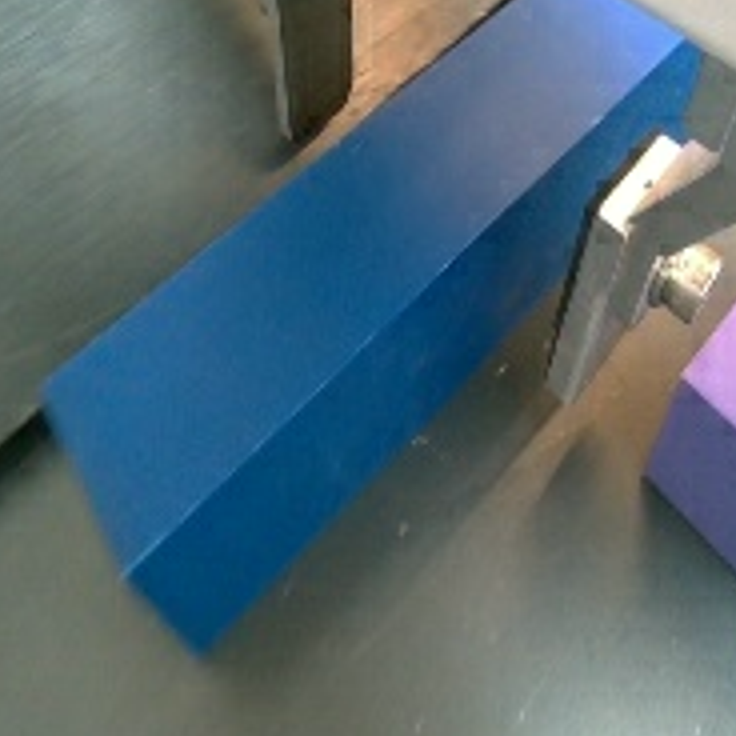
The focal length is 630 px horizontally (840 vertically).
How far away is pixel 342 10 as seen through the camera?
0.545 feet

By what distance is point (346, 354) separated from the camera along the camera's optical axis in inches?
4.53

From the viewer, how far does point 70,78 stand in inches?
6.00

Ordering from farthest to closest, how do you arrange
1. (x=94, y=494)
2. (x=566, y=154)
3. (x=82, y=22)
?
(x=82, y=22), (x=566, y=154), (x=94, y=494)

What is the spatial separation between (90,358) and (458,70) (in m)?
0.094

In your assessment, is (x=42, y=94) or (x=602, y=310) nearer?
(x=602, y=310)

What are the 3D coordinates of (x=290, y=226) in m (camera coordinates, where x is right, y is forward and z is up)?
(-0.016, 0.130, 0.022)

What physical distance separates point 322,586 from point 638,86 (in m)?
0.110

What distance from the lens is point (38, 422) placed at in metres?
0.161

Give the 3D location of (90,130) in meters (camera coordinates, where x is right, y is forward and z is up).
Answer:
(-0.068, 0.154, 0.044)

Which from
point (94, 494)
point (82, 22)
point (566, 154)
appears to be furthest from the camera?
point (82, 22)

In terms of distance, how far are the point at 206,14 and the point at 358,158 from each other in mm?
60

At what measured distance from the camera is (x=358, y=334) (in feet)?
0.383

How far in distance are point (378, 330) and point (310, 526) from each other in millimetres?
39

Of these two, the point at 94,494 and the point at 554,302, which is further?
the point at 554,302

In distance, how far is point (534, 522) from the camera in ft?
0.448

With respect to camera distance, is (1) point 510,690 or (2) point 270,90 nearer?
(1) point 510,690

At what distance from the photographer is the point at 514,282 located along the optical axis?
0.477 ft

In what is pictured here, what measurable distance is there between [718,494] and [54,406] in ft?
0.416

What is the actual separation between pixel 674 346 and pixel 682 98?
2.02 inches

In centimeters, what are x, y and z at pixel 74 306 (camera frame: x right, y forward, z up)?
(-7.1, 15.4, 1.1)

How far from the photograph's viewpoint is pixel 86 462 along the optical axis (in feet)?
0.363

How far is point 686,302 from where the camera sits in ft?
0.384
